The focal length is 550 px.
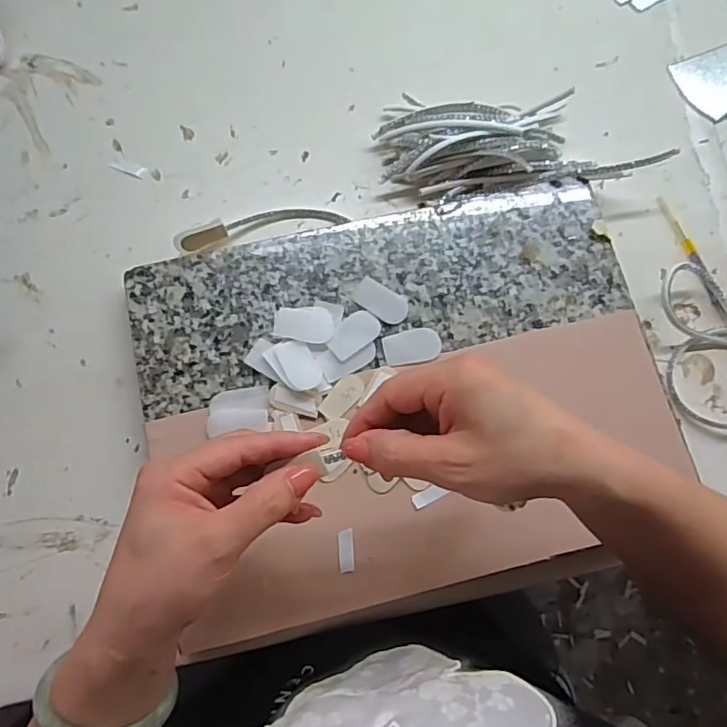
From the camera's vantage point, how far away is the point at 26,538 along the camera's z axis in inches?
15.77

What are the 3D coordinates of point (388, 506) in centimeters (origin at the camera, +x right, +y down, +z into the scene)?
(1.8, 10.0, 38.2)

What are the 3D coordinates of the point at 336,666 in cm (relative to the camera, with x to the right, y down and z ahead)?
(-1.8, 19.9, 35.9)

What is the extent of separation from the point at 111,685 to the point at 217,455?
0.118m

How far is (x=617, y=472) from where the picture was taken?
0.832 ft

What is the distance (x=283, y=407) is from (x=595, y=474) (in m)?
0.218

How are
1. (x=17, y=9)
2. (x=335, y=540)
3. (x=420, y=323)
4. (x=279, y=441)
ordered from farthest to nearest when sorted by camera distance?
1. (x=17, y=9)
2. (x=420, y=323)
3. (x=335, y=540)
4. (x=279, y=441)

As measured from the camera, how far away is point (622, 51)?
0.505 m

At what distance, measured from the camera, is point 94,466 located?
0.411m

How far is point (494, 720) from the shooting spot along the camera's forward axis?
232 millimetres

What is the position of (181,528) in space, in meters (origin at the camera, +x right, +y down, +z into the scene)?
(-0.085, 0.077, 0.254)

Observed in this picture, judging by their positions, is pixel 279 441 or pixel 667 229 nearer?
pixel 279 441

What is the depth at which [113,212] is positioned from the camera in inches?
18.12

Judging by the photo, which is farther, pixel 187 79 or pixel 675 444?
pixel 187 79

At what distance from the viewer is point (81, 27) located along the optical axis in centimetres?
49.9

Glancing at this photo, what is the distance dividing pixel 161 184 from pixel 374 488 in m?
0.313

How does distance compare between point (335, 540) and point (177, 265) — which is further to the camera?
point (177, 265)

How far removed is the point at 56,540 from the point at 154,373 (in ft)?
0.462

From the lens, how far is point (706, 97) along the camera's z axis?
1.619 ft

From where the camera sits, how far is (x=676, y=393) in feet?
1.403

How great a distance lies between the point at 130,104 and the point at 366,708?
50.0 centimetres

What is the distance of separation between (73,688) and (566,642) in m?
1.028

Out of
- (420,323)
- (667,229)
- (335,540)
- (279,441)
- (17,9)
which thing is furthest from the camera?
(17,9)
